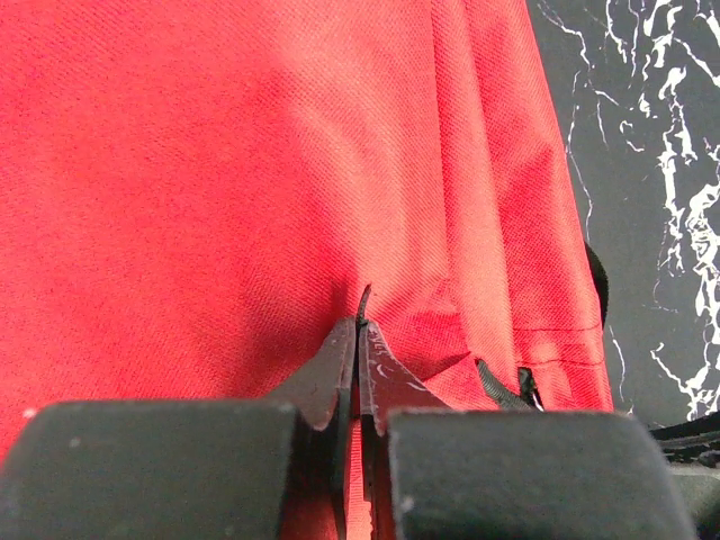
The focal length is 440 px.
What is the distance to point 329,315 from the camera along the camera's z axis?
0.146m

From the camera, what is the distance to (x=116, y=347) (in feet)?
0.418

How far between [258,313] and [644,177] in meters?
0.251

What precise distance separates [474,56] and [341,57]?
0.058m

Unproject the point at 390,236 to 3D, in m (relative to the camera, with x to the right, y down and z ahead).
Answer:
(0.010, -0.013, 0.149)

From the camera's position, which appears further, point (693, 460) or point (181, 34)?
point (693, 460)

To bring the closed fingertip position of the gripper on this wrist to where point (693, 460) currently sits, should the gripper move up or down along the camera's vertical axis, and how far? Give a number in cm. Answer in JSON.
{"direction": "down", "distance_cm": 5.3}

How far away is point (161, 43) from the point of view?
0.121m

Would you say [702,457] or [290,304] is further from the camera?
[702,457]

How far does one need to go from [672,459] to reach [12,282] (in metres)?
0.239

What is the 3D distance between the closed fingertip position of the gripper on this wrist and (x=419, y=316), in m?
0.028

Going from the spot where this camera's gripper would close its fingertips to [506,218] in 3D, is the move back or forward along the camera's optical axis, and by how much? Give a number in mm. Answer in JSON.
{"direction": "forward", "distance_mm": 31}

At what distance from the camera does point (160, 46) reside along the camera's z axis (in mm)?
121

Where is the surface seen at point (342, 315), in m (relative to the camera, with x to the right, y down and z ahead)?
(-0.006, 0.014, 0.147)

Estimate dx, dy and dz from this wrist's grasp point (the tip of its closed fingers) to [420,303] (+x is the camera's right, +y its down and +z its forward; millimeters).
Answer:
(24, -9, 14)

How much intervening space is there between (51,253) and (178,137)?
47 millimetres

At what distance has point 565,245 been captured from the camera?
0.584 feet

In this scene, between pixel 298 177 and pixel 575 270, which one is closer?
pixel 298 177

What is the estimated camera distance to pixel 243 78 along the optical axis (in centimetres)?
12.8

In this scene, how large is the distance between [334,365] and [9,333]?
0.304 feet

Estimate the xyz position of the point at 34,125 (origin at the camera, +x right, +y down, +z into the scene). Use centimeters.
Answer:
(-8.6, -3.9, 11.4)

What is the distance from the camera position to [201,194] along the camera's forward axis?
0.424 ft

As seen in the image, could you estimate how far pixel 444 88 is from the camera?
0.157 m

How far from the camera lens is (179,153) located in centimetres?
12.6

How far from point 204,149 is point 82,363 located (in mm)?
72
